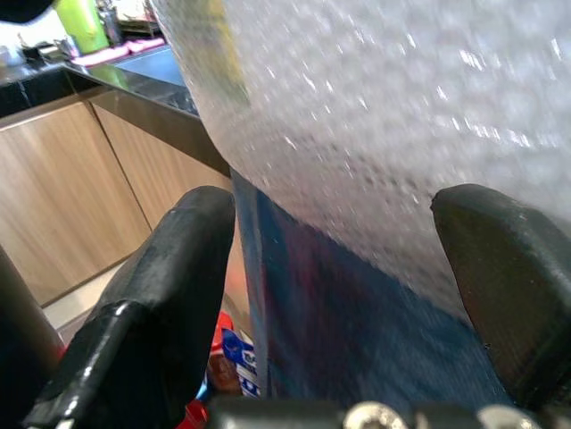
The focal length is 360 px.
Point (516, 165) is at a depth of 93 millimeters.
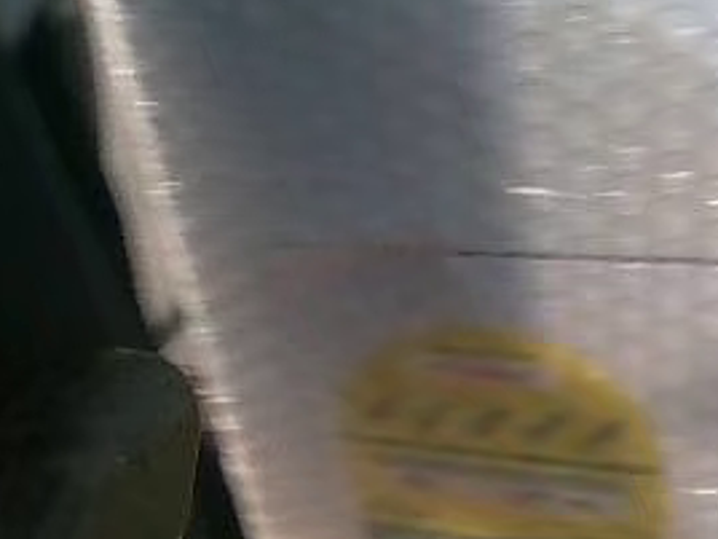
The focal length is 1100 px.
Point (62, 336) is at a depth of 103 millimeters.
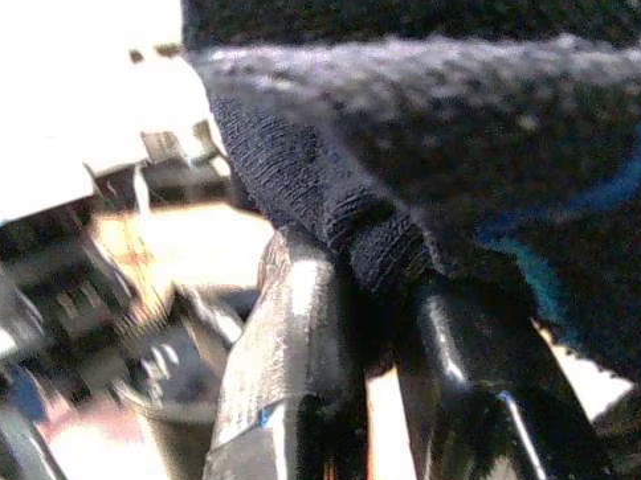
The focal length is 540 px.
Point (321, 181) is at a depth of 72 millimeters.
